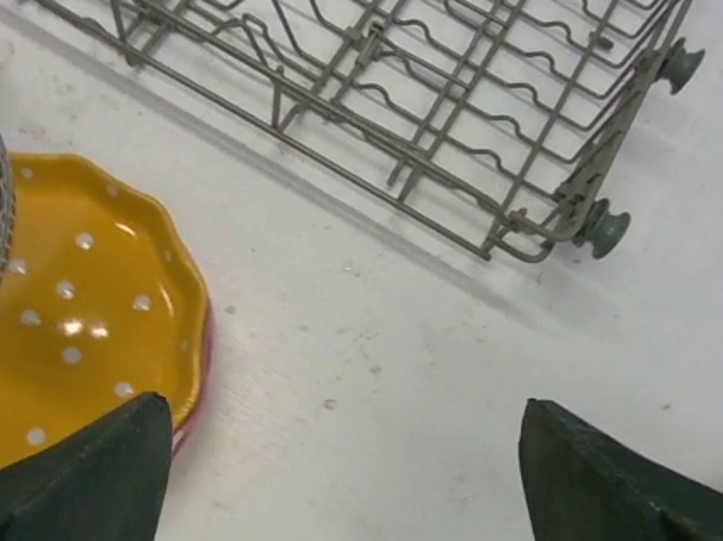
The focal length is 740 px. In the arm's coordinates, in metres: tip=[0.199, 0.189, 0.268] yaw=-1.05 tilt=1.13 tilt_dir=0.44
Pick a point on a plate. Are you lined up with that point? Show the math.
Plate: pixel (43, 343)
Spot straight below the gripper: (274, 471)
Gap right in the image ≈ -0.115 m
Gap up in the image ≈ 0.057 m
Image right, in the arm's axes = (cos(yaw), sin(yaw)) = (cos(-1.05), sin(-1.05)) = (0.498, -0.867)
Image up, in the arm's axes = (-sin(yaw), cos(yaw)) = (0.867, 0.498)
Move = gap right × image right + gap up × image up = -0.115 × (0.498, -0.867) + 0.057 × (0.867, 0.498) = (-0.008, 0.128) m
New position = tip + move = (0.199, 0.189) + (-0.008, 0.128) = (0.191, 0.317) m
Length of the move = √((-0.008)² + 0.128²) = 0.128 m
Lined up (within 0.02 m)? 0.128 ≥ 0.02, so no
